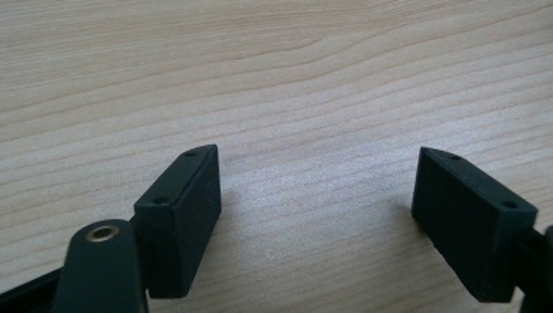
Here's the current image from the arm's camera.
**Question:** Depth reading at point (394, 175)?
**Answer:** About 117 mm.

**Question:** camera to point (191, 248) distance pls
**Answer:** About 74 mm.

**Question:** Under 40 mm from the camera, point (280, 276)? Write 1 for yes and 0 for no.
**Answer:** 0

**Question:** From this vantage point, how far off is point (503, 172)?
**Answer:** About 117 mm.

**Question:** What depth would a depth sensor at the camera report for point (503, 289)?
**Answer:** About 65 mm.

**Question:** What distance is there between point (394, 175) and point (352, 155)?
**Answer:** About 17 mm.

